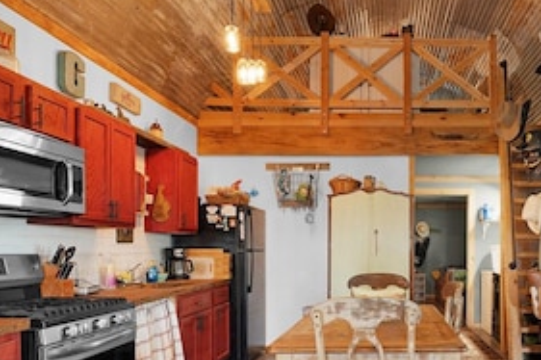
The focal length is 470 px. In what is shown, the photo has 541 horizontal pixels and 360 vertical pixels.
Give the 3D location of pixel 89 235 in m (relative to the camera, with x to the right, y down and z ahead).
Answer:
(-1.32, 0.48, 4.10)

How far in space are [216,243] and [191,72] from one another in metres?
1.77

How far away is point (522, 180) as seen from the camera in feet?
16.0

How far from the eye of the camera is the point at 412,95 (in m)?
5.51

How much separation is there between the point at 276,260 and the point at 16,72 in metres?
3.40

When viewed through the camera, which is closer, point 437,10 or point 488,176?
point 437,10

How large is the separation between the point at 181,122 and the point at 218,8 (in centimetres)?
135

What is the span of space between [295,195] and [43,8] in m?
2.90

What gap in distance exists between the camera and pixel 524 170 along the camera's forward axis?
16.0 feet

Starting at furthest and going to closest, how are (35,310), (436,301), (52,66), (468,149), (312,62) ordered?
(436,301)
(312,62)
(468,149)
(52,66)
(35,310)

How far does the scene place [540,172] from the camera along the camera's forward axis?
153 inches

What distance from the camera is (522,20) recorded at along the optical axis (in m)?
4.59

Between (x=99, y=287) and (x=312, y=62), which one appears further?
(x=312, y=62)

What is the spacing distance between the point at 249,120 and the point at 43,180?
2954 mm

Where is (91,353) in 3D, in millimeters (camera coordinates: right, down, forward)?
(-873, 913, 2612)

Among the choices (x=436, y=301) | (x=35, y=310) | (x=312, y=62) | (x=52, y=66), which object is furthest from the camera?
(x=436, y=301)

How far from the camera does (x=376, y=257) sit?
18.1 ft

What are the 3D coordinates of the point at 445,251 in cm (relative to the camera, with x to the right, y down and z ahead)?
(386, 155, 964)

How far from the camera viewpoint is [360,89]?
20.7 ft

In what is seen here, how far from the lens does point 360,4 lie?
236 inches

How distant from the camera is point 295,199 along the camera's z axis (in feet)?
18.7

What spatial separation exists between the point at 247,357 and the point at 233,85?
2.99m

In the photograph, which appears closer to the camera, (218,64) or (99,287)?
(99,287)
